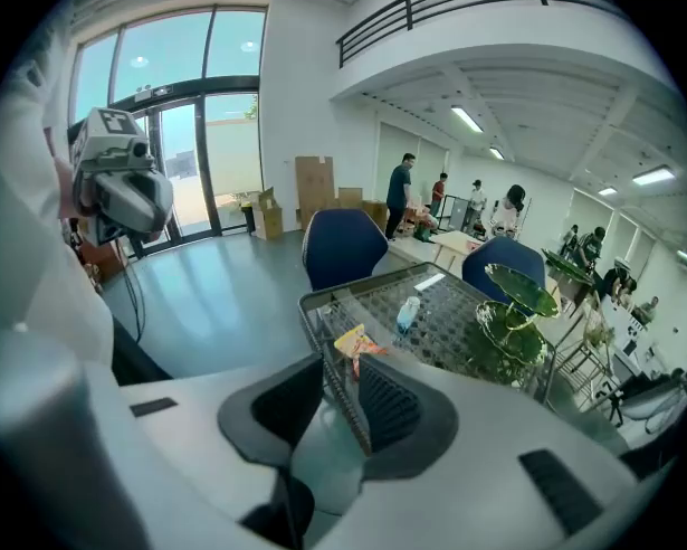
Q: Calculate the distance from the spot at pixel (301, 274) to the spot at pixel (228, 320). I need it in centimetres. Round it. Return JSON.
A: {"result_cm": 92}
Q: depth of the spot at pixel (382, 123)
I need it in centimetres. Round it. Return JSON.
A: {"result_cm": 299}
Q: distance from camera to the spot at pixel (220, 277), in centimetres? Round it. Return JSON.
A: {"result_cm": 177}
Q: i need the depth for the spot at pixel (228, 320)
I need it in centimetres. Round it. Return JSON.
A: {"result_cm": 129}
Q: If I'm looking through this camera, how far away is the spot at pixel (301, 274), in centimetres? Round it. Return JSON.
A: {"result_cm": 194}
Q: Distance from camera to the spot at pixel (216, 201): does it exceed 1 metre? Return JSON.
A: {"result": true}
